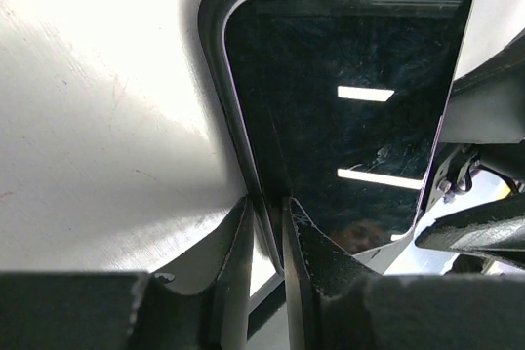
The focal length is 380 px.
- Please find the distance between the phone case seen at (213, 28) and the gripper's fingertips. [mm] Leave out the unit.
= 75
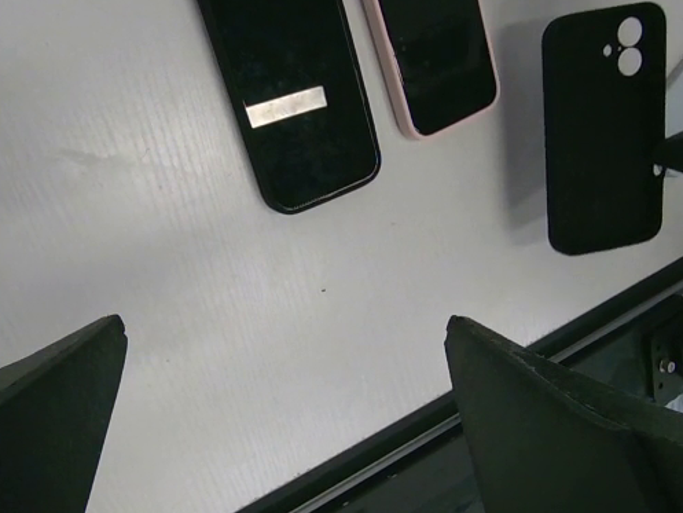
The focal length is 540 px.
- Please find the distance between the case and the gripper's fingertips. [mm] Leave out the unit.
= 292
